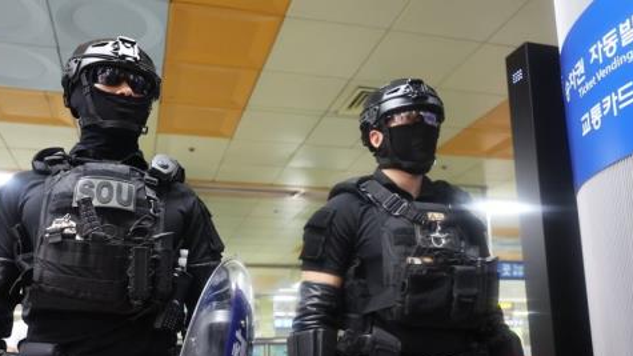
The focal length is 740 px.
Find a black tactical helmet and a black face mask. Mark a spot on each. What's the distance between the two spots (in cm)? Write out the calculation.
Black tactical helmet: at (108, 58), depth ≈ 177.2 cm
Black face mask: at (109, 124), depth ≈ 176.7 cm
Gap across the image ≈ 16.1 cm
Depth gap = 177.2 - 176.7 = 0.5 cm
Straight-line distance = sqrt(gap across the image^2 + depth gap^2) = sqrt(16.1^2 + 0.5^2) = 16.1 cm
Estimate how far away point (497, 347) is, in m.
1.99
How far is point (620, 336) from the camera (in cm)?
155.3
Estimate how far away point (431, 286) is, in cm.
187.4
